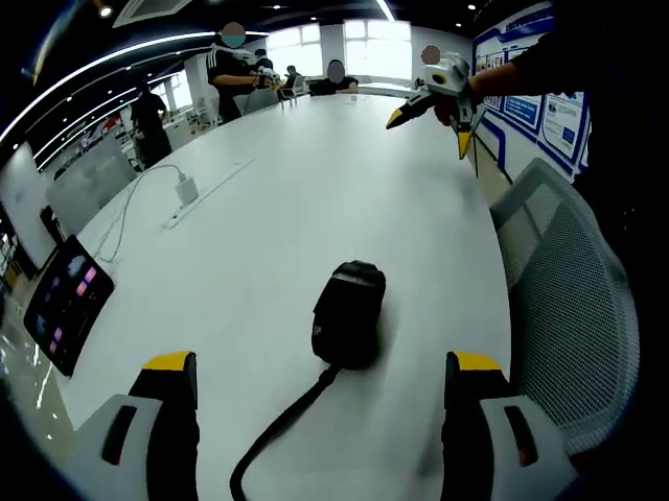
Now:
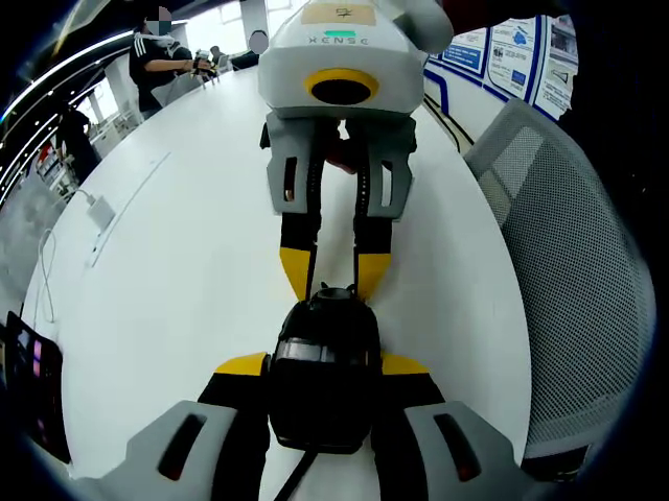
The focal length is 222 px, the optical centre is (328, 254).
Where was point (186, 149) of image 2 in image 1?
[270, 160]
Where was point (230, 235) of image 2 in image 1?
[303, 230]
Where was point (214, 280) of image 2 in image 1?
[286, 255]
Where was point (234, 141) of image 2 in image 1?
[312, 163]
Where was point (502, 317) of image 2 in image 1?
[492, 329]
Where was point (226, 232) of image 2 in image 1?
[300, 227]
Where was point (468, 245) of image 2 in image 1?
[475, 271]
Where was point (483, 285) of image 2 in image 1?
[481, 301]
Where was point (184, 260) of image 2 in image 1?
[264, 238]
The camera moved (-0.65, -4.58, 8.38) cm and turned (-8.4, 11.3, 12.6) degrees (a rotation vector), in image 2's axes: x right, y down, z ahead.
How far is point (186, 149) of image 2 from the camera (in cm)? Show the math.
Match in image 1: (270, 160)
Lens distortion: too large to triangulate
Estimated depth ≈ 35.5 cm
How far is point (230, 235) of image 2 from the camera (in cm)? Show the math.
Match in image 1: (303, 230)
Lens distortion: too large to triangulate
Estimated depth ≈ 22.0 cm
